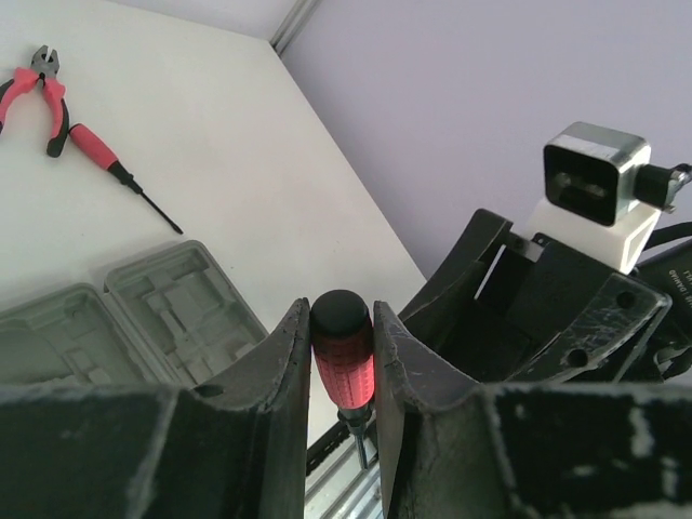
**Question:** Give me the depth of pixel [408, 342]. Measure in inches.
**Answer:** 4.1 inches.

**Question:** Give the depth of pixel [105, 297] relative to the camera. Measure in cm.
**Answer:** 39.0 centimetres.

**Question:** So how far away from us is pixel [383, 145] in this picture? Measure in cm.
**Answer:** 86.8 centimetres.

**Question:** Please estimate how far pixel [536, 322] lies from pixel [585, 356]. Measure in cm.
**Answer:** 3.9 centimetres.

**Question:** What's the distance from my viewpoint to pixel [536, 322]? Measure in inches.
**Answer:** 8.5 inches.

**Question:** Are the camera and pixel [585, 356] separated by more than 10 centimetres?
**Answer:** Yep.

